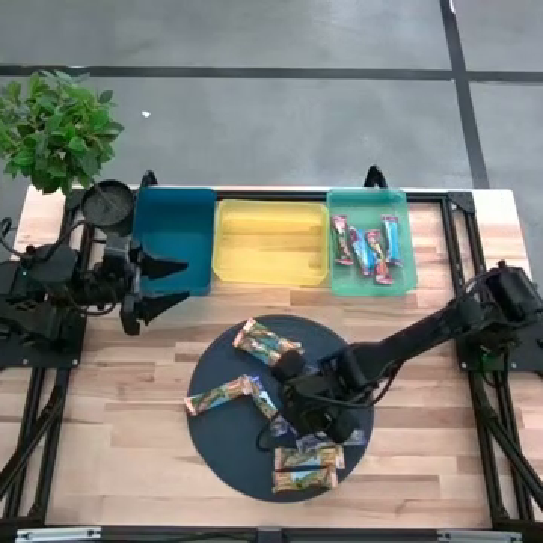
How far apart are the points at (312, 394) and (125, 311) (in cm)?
31.6
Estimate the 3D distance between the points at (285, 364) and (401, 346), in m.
0.25
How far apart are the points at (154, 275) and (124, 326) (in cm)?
13.9
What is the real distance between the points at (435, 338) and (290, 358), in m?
0.30
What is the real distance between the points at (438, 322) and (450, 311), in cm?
2.2
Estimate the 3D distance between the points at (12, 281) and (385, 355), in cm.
57.2
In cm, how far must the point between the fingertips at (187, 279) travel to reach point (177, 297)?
4.5
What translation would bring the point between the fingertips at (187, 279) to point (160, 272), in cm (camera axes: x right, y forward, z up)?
-5.0, 3.4, 1.2
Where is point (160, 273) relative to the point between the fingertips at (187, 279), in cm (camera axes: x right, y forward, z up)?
-5.1, 3.6, 0.9
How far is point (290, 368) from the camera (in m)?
0.89
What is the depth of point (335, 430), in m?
0.87
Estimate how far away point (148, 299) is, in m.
0.71
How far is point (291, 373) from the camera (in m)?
0.89
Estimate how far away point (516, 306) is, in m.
0.67
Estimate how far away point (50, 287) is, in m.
0.67
